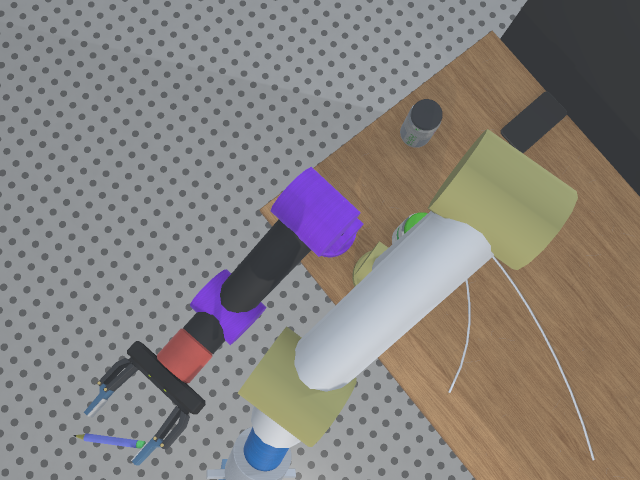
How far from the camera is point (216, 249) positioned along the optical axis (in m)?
2.08

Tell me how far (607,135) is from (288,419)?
1.21m

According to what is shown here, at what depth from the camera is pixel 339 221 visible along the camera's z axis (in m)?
0.73

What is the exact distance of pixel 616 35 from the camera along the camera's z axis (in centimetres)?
119.5

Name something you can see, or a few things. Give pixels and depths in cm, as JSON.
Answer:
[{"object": "phone", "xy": [533, 122], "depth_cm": 126.2}]

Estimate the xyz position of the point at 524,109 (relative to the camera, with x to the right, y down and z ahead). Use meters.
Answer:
(0.444, -0.283, 1.266)

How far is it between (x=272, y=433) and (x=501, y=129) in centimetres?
90.7

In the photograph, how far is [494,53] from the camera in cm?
129.2

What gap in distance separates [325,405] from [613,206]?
96.6 cm

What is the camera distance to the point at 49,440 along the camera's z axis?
195.2 centimetres

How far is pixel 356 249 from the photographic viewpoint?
1.21 metres

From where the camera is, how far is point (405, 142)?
123.8cm

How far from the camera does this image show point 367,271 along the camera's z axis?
1.07 m

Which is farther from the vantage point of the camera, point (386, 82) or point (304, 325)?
point (386, 82)

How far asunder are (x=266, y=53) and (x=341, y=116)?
0.37 m

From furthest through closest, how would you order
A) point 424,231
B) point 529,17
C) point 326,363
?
point 529,17
point 326,363
point 424,231

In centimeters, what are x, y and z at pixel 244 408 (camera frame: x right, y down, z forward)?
(-25.9, 57.7, 199.8)

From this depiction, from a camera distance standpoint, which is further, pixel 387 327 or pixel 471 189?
pixel 387 327
